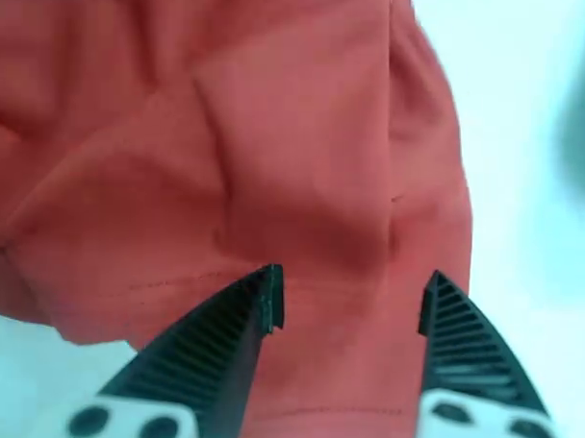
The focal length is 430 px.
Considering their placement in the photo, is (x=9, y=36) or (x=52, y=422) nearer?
(x=52, y=422)

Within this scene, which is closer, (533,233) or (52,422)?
(52,422)

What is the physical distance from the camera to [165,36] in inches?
4.94

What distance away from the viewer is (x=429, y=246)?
0.14 metres

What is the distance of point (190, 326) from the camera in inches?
4.04

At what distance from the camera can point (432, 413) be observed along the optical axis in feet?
0.24

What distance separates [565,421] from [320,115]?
139mm

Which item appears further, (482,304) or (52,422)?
(482,304)

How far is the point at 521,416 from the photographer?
0.07 m

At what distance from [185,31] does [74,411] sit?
0.10m

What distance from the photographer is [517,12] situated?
0.426ft

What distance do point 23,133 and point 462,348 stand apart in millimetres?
136

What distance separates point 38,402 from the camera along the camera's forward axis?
0.551 feet

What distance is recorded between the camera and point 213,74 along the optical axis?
126 millimetres

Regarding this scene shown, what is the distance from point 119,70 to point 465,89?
10.5 centimetres

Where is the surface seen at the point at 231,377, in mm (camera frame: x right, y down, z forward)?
(-13, 33, 92)

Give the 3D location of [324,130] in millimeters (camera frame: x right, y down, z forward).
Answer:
(10, -26, 127)
